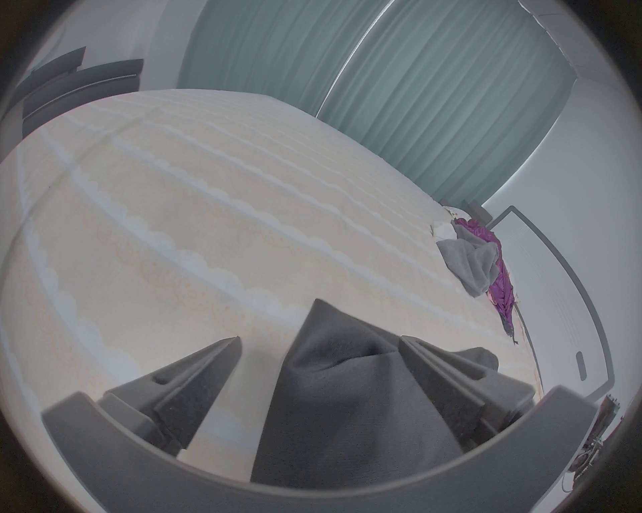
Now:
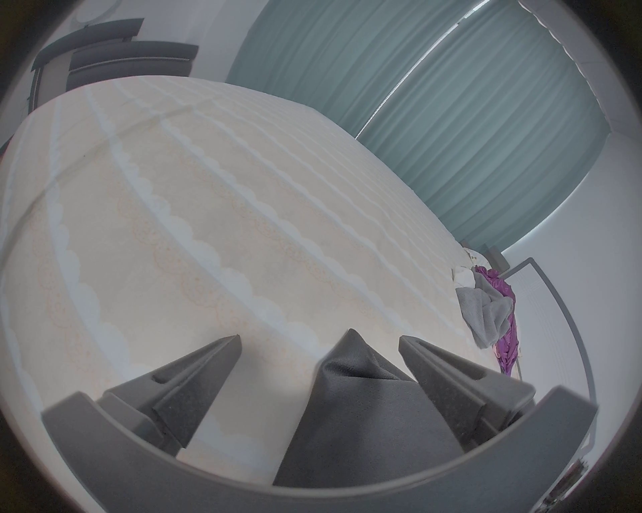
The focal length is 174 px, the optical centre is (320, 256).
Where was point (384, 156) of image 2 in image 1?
[348, 129]
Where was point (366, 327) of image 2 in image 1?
[335, 285]
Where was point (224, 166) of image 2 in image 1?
[174, 163]
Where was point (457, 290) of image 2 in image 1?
[438, 243]
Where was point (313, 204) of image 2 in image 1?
[267, 180]
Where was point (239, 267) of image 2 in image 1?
[194, 246]
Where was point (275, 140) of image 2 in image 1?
[225, 131]
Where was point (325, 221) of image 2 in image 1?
[281, 193]
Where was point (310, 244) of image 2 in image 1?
[265, 215]
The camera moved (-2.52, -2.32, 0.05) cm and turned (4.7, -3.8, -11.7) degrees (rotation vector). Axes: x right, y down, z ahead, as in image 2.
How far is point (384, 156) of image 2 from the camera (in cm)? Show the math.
In image 1: (348, 129)
Lens distortion: too large to triangulate
Depth by eye ~ 124.0 cm
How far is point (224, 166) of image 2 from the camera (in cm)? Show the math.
In image 1: (174, 163)
Lens distortion: too large to triangulate
Depth by eye ~ 16.0 cm
